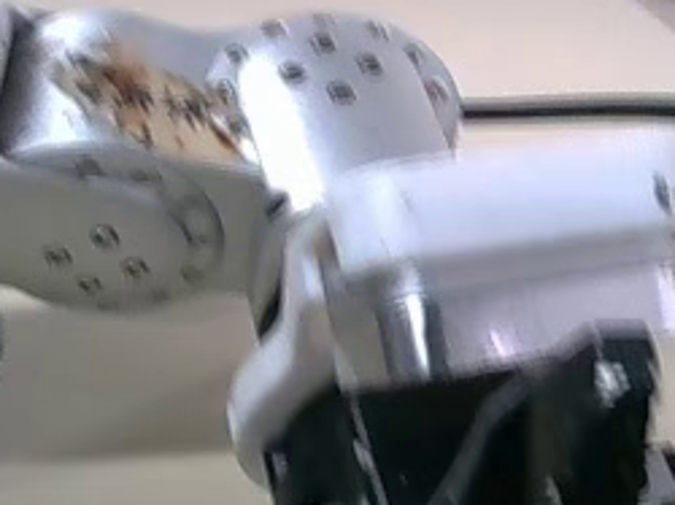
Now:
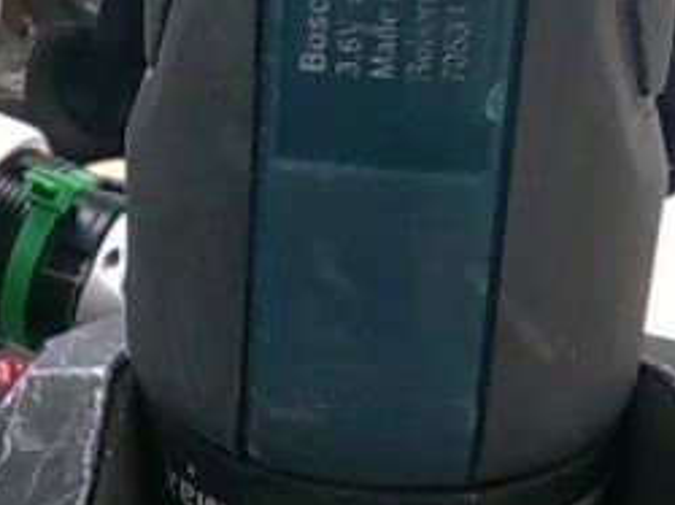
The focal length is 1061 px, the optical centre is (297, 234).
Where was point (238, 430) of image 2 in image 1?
moved
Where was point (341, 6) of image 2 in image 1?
moved
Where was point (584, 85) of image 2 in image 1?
moved
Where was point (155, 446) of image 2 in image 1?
on the gripper
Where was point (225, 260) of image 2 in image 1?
moved
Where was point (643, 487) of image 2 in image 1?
on the gripper
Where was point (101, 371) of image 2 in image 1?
on the gripper
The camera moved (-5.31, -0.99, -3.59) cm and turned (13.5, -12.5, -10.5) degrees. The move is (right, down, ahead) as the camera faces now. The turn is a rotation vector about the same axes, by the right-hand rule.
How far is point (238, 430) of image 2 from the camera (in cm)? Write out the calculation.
Match in image 1: it moved, so can't triangulate
Estimated depth ≈ 7.1 cm
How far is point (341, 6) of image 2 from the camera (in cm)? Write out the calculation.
Match in image 1: it moved, so can't triangulate
Estimated depth ≈ 6.2 cm
